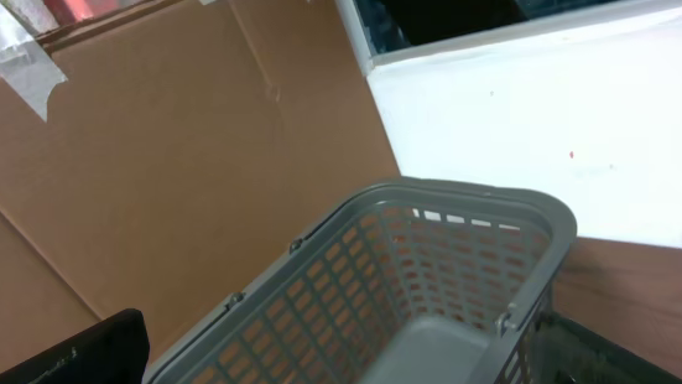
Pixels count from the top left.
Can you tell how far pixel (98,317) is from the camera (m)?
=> Somewhere near 0.471m.
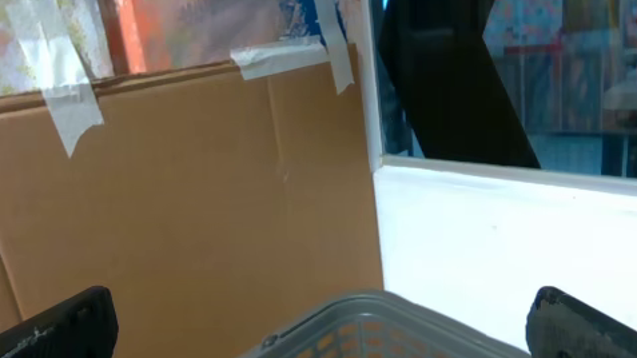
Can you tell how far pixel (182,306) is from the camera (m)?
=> Somewhere near 0.586m.
